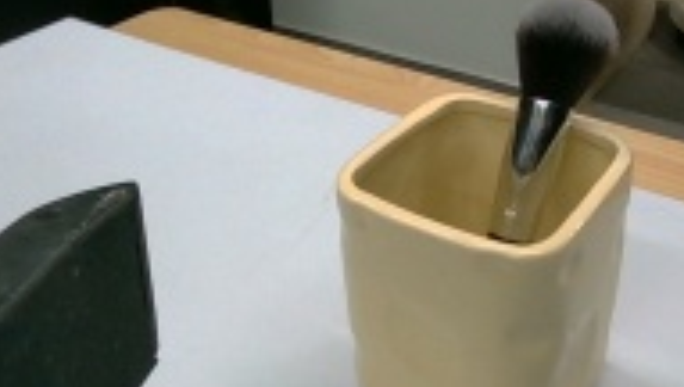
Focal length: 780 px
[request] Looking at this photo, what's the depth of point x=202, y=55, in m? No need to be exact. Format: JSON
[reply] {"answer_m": 0.66}
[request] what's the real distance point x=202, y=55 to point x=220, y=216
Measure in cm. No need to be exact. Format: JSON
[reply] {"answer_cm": 27}
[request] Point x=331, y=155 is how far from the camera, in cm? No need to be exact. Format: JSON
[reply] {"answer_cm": 48}
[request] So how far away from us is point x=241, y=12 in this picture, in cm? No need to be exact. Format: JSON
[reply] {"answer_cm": 185}
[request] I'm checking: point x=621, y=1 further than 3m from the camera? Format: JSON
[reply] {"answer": false}
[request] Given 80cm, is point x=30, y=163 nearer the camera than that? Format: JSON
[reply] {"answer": true}
